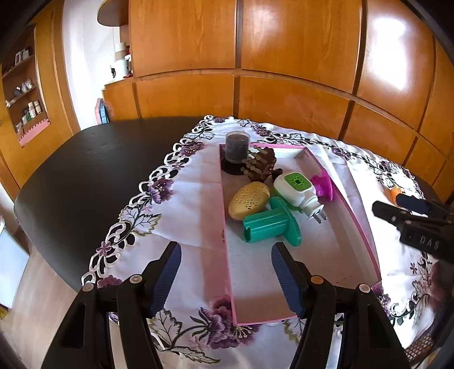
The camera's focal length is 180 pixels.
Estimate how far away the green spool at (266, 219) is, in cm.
21.1
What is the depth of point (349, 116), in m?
0.432
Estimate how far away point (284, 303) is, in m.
0.159
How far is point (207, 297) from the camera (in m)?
0.168
